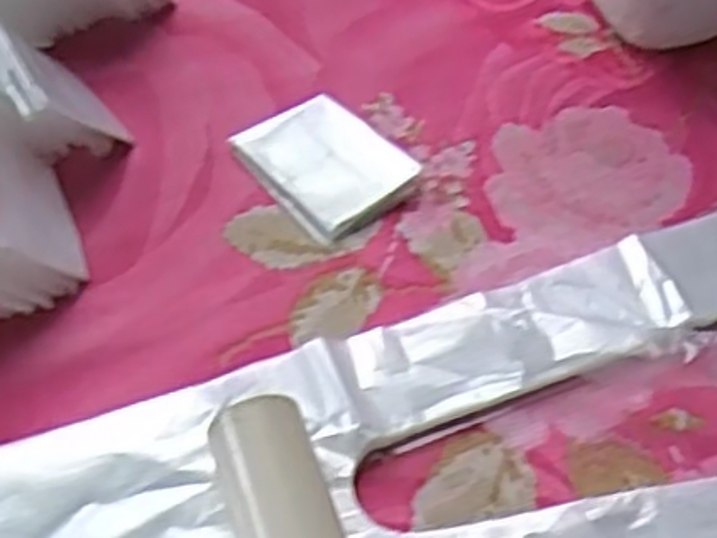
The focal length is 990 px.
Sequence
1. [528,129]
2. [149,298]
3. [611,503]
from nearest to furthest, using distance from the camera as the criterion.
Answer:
[611,503]
[149,298]
[528,129]

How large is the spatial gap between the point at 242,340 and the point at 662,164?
0.786ft

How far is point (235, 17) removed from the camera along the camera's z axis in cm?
59.1

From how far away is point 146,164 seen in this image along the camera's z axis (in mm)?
516

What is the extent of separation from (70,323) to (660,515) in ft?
0.895

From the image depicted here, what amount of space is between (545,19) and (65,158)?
29.0 cm

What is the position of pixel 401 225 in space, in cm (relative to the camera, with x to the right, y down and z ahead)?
(2.2, -2.2, 49.5)

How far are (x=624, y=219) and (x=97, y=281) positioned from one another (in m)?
0.262

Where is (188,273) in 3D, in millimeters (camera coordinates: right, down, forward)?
(-82, 2, 474)

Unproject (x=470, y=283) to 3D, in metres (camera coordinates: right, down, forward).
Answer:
(0.054, 0.007, 0.473)

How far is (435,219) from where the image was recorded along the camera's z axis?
1.635ft

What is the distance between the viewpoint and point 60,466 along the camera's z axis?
408mm

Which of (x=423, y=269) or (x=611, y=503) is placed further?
(x=423, y=269)

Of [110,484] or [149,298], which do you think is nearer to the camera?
[110,484]

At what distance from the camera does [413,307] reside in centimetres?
46.4

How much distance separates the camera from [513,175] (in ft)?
1.695

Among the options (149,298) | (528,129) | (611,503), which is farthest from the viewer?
(528,129)

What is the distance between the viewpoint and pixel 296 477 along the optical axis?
37.7 centimetres

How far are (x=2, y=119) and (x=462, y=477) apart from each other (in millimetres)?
281

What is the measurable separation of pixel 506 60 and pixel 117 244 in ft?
0.807

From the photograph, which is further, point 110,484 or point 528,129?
point 528,129

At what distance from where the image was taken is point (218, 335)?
1.490ft

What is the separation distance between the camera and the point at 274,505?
0.369 meters
